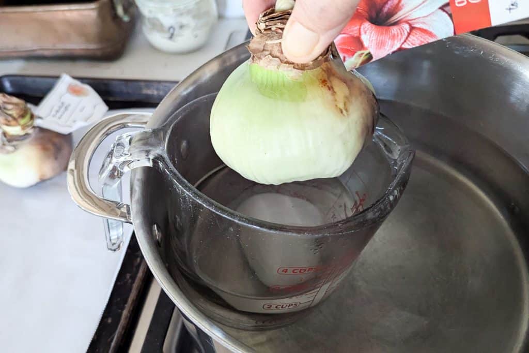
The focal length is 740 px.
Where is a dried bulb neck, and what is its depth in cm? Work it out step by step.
Pixel: (272, 44)
Endpoints: (257, 27), (311, 69)
Span in pixels = √((311 − 257)² + (69 − 27)²) = 68 px
Physical span ≈ 3.7 cm
Depth = focal length × physical span ÷ span in pixels = 740 × 3.7 ÷ 68 = 40.3 cm
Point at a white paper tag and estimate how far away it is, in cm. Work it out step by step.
Pixel: (69, 106)
Endpoints: (36, 114), (102, 98)
Span in pixels = √((102 − 36)² + (114 − 98)²) = 68 px
Physical span ≈ 5.8 cm
Depth = focal length × physical span ÷ span in pixels = 740 × 5.8 ÷ 68 = 63.1 cm
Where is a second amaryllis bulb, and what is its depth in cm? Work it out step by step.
Pixel: (289, 113)
Endpoints: (216, 100), (372, 129)
Span in pixels = √((372 − 216)² + (129 − 100)²) = 159 px
Physical span ≈ 8.6 cm
Depth = focal length × physical span ÷ span in pixels = 740 × 8.6 ÷ 159 = 40.0 cm
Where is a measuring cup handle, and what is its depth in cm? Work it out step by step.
Pixel: (111, 169)
Endpoints: (108, 248), (130, 113)
Span in pixels = √((130 − 108)² + (248 − 113)²) = 137 px
Physical span ≈ 7.8 cm
Depth = focal length × physical span ÷ span in pixels = 740 × 7.8 ÷ 137 = 42.1 cm
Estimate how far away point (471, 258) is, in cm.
51.4
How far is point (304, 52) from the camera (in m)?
0.377
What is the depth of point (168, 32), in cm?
68.6
